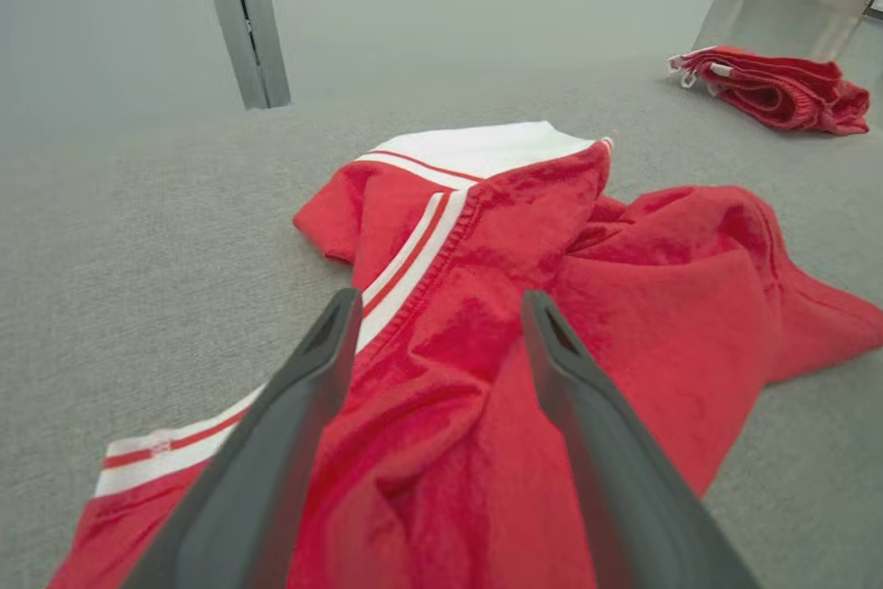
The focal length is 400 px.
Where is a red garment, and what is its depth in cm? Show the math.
Location: (794, 92)
Edges: (764, 124), (774, 57)
Size in pixels = √((774 − 764)² + (124 − 57)²) = 68 px
Physical size ≈ 5.8 cm
Depth = focal length × physical size / size in pixels = 400 × 5.8 / 68 = 34.1 cm
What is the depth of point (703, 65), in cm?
39.3
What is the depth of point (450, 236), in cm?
17.0
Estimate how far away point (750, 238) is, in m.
0.21
